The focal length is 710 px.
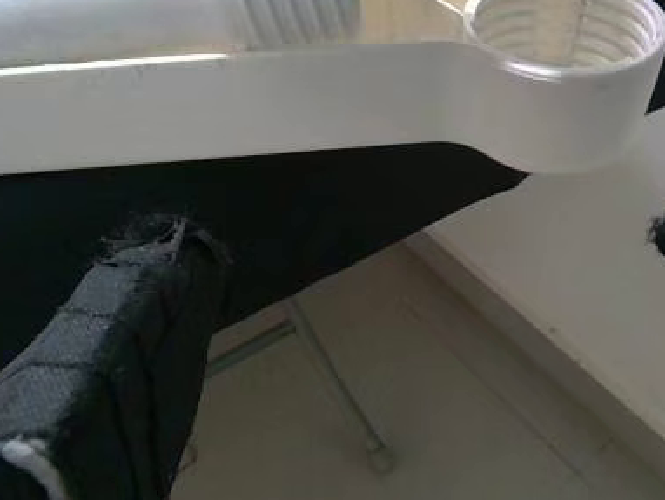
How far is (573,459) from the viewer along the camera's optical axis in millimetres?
866

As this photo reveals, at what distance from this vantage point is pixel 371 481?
0.877 metres

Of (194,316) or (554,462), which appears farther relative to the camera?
(554,462)

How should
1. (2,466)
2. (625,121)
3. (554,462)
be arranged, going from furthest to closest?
(554,462), (625,121), (2,466)

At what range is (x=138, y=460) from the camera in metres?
0.078

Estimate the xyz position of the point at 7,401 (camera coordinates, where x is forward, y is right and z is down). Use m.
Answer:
(0.067, -0.029, 0.013)

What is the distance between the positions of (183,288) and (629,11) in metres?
0.149

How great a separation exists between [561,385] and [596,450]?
0.087 m

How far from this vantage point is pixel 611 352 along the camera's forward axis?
0.831 m

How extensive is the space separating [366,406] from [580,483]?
27.6 centimetres

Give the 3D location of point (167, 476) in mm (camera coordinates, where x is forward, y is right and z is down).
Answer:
(86, -19, 26)

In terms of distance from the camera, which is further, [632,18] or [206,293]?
[632,18]

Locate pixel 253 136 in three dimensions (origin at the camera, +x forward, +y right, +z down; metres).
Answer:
(0.196, -0.022, -0.031)

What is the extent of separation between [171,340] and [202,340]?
0.010 m

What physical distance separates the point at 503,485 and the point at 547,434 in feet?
0.276

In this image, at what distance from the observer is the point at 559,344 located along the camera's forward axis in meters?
0.895

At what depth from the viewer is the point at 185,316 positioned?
90 millimetres

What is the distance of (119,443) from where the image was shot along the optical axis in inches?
2.90

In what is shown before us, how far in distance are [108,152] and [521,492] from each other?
77.4 centimetres

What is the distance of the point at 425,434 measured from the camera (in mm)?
901

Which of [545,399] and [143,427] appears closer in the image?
[143,427]

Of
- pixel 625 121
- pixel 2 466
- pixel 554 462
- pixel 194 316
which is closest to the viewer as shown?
pixel 2 466

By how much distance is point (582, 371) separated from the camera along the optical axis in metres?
0.871
